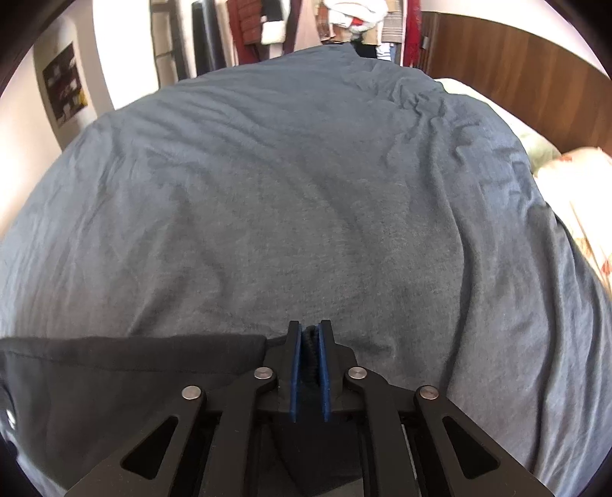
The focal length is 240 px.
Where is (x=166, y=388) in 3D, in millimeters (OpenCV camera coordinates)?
(-86, 75, 109)

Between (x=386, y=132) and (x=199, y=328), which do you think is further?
(x=386, y=132)

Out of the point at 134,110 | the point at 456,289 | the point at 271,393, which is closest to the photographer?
the point at 271,393

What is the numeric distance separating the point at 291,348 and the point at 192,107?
63.4 centimetres

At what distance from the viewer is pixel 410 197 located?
0.750ft

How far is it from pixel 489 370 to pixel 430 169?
238 mm

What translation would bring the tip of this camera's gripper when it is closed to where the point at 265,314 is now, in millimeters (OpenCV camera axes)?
(-34, 2, 44)

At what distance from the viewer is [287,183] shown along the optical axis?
256 mm

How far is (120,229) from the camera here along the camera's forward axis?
22.4 centimetres

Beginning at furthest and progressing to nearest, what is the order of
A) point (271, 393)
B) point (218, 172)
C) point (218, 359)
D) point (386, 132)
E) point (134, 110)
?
point (134, 110)
point (386, 132)
point (218, 172)
point (218, 359)
point (271, 393)

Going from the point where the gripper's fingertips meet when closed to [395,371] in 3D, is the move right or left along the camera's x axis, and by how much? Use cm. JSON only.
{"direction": "right", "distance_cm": 5.9}

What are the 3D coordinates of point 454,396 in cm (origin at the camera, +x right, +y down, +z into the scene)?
(10.3, 9.4, 12.3)

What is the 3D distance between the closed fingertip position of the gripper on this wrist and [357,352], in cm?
4.9

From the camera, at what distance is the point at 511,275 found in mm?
171

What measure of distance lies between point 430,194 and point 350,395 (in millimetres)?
236

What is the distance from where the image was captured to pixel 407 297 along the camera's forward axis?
6.57 inches

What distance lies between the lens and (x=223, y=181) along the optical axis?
262mm

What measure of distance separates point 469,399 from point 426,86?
601mm

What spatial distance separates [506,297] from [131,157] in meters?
0.604

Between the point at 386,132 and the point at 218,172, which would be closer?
the point at 218,172

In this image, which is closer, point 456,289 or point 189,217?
point 456,289

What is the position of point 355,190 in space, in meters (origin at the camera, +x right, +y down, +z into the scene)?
(0.051, -0.079, 0.244)

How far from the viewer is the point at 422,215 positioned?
0.694 feet

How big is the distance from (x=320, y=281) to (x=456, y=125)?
380mm

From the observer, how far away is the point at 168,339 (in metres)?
0.127

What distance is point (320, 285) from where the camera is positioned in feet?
0.612

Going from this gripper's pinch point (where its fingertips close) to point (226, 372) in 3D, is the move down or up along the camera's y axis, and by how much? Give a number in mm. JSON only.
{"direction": "down", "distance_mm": 24}
